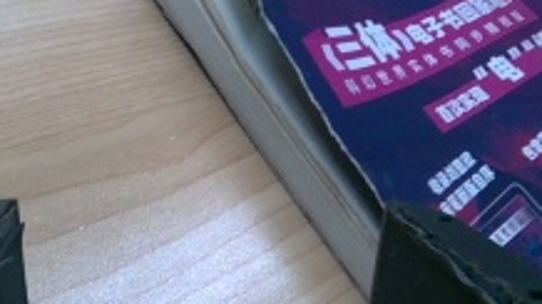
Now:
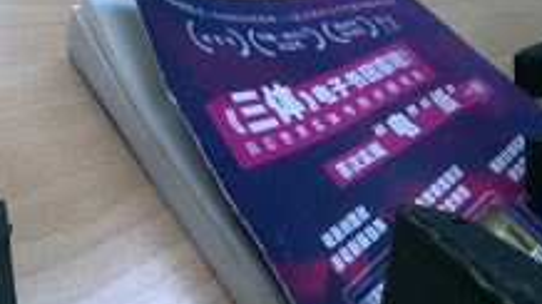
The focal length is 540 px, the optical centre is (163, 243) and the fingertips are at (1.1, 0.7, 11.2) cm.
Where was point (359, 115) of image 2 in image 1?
[457, 57]
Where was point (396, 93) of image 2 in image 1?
[496, 34]
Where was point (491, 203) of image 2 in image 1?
out of view
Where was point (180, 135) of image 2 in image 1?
[279, 69]
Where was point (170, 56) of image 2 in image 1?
out of view
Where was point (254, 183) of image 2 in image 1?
[356, 122]
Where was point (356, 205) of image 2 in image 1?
[462, 151]
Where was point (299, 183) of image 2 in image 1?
[400, 125]
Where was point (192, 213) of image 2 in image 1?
[289, 152]
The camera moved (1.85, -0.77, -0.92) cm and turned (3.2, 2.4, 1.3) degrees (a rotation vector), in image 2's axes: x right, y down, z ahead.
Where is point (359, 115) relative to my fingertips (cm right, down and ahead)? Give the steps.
Match in image 1: (457, 57)
Lens distortion: small
With the camera's turn undone = (457, 57) rotated by (-3.2, -2.4, -1.3) degrees = (420, 88)
Disparity in x = 420 − 359 = 61 px
Pixels from centre = 420 − 163 = 257 px
Depth = (focal length × move right − pixels from centre × move ahead) ÷ disparity = (540 × 1.85 − 257 × (-0.92)) ÷ 61 = (999 − (-236.44)) ÷ 61 = 1235.44 ÷ 61 = 20.3 cm
Right of the camera = (x − centre x) × depth ÷ focal length = (359 − 163) × 20.3 ÷ 540 = 7.4 cm
Down from the camera = (y − centre y) × depth ÷ focal length = (115 − 243) × 20.3 ÷ 540 = -4.8 cm
From the fingertips = (right, down, depth) − fingertips = (7.4, -4.8, 20.3) − (1.1, 0.7, 11.2) = (6.3, -5.5, 9.1) cm
Between the fingers? no
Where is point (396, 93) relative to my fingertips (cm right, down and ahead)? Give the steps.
Match in image 1: (496, 34)
Lens distortion: small
With the camera's turn undone = (496, 34) rotated by (-3.2, -2.4, -1.3) degrees = (455, 66)
Disparity in x = 455 − 396 = 59 px
Pixels from centre = 455 − 163 = 292 px
Depth = (focal length × move right − pixels from centre × move ahead) ÷ disparity = (540 × 1.85 − 292 × (-0.92)) ÷ 59 = (999 − (-268.64)) ÷ 59 = 1267.64 ÷ 59 = 21.5 cm
Right of the camera = (x − centre x) × depth ÷ focal length = (396 − 163) × 21.5 ÷ 540 = 9.3 cm
Down from the camera = (y − centre y) × depth ÷ focal length = (93 − 243) × 21.5 ÷ 540 = -6.0 cm
From the fingertips = (right, down, depth) − fingertips = (9.3, -6.0, 21.5) − (1.1, 0.7, 11.2) = (8.2, -6.7, 10.3) cm
Between the fingers? no
